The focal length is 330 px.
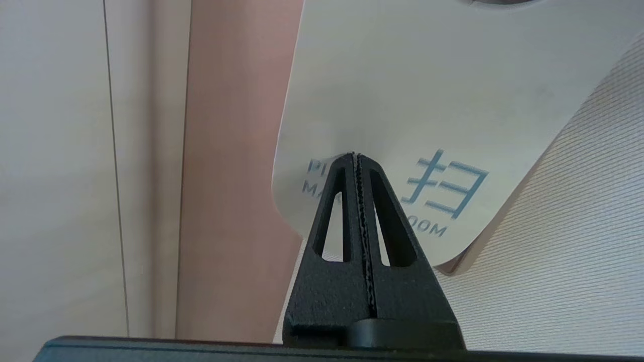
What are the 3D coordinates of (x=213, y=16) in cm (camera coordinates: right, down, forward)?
(-14.0, -21.5, 41.8)

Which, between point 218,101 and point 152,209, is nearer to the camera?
point 218,101

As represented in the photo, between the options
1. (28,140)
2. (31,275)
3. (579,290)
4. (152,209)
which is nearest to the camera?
(579,290)

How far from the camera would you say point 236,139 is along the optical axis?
0.436 meters

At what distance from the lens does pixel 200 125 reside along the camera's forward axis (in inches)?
19.86

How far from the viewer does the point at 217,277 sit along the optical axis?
56.1 cm

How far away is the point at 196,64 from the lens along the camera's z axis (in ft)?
1.561

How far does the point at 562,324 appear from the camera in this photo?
147 millimetres

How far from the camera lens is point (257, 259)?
45.9 centimetres

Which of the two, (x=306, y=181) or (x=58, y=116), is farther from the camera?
(x=58, y=116)

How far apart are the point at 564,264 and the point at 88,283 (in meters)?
0.609

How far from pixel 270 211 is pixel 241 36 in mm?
215

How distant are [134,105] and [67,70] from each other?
8.0cm

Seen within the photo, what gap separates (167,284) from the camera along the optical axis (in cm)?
67.4

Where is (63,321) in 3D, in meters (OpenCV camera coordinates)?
(-0.406, 0.219, 0.506)

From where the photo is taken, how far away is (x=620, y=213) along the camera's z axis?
0.407 feet

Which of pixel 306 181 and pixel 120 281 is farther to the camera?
pixel 120 281

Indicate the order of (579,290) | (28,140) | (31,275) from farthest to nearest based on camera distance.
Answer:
(31,275), (28,140), (579,290)

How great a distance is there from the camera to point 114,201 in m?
0.468

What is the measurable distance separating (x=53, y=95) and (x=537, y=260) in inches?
18.31

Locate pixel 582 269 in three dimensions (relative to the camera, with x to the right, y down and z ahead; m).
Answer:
(0.112, 0.037, 0.137)

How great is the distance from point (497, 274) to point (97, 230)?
51.9 centimetres

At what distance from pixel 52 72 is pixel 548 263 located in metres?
0.465
